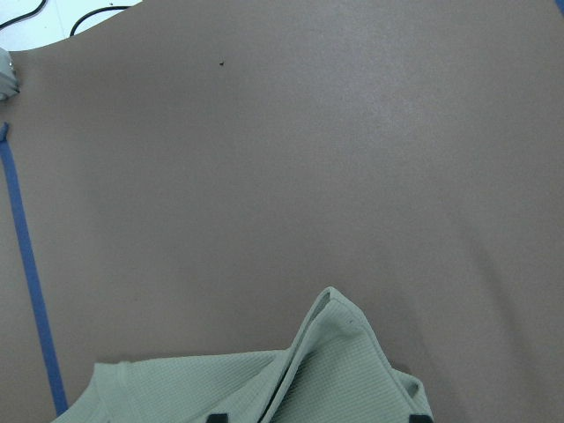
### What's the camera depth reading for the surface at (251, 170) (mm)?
Somewhere near 278 mm.

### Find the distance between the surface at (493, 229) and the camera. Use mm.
239 mm or so.

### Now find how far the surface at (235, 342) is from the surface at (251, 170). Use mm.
It comes to 113 mm.

